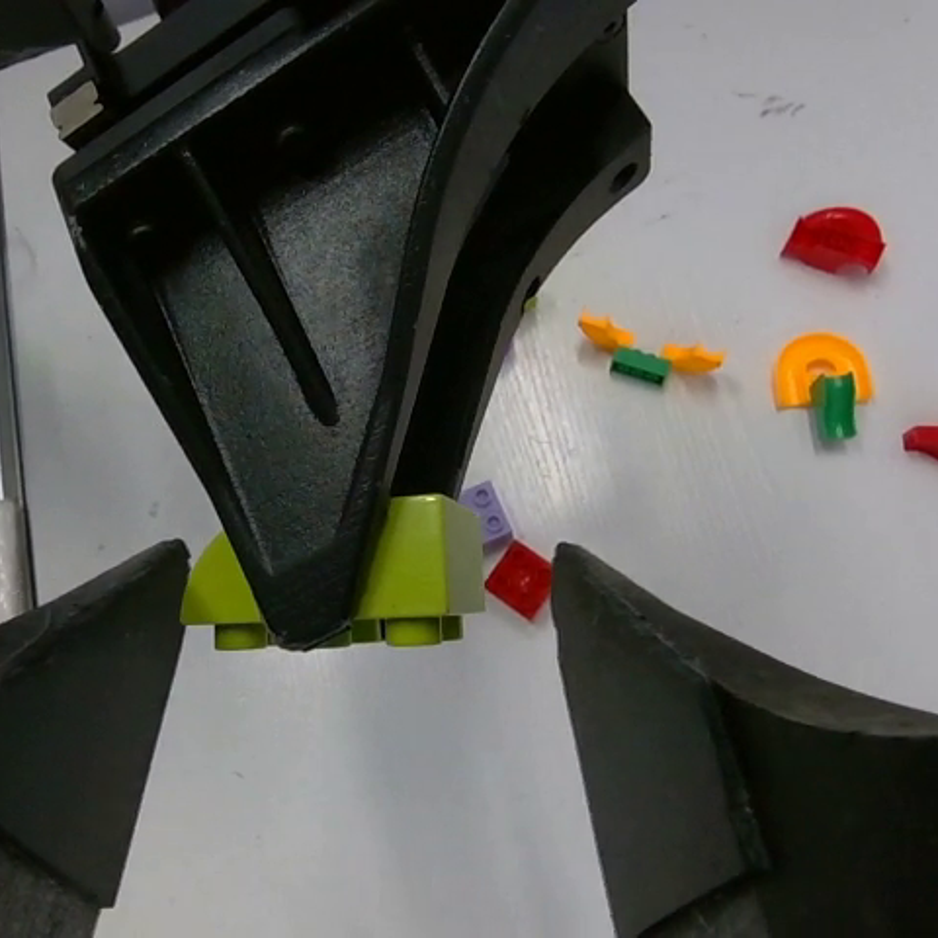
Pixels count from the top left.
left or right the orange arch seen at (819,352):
right
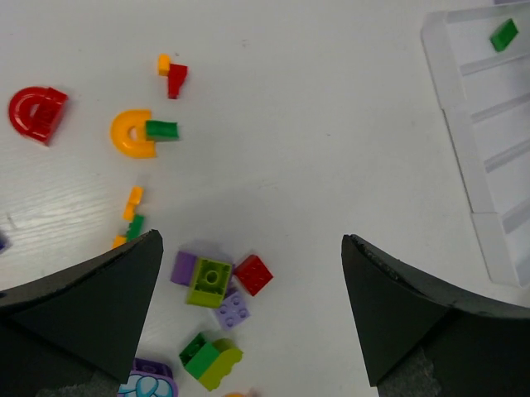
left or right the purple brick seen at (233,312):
left
